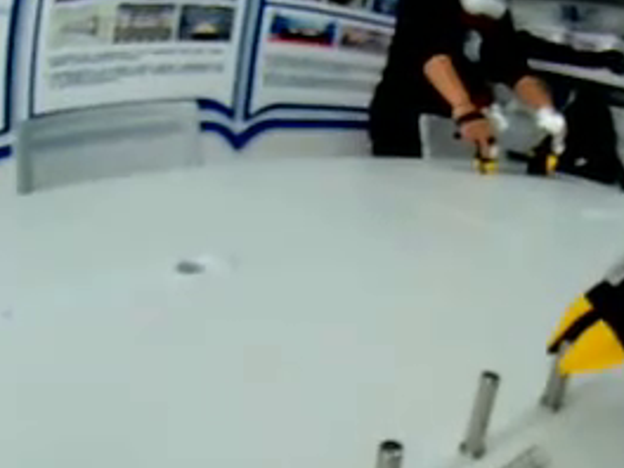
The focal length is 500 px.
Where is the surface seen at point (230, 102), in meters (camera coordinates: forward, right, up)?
(2.328, -0.406, 0.629)

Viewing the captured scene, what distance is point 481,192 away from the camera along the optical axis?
3.613ft

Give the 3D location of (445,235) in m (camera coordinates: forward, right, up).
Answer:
(0.731, 0.197, 0.000)

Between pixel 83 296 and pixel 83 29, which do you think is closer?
pixel 83 296

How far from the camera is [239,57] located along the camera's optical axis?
227.6cm

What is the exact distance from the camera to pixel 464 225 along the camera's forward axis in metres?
0.799

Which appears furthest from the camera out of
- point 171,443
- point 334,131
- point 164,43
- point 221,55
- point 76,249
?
point 334,131

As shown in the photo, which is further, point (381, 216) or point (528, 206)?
point (528, 206)

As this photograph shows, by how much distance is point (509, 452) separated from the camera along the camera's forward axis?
0.276m

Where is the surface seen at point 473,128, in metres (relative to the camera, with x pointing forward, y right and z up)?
(1.336, 0.431, 0.307)

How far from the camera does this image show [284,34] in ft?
7.706

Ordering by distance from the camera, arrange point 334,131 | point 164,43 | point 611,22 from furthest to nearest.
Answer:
point 611,22
point 334,131
point 164,43

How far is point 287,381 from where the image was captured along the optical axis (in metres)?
0.349

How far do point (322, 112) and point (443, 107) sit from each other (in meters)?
1.136

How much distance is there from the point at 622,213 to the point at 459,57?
2.328 ft

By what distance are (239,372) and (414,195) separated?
2.270 feet

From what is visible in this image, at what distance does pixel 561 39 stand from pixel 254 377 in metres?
2.761

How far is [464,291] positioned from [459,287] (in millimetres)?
17

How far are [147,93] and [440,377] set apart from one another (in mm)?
2064

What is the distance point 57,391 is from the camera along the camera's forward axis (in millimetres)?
324

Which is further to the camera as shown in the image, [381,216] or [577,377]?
[381,216]

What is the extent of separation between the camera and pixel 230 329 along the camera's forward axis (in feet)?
1.371

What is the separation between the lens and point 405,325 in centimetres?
44.2
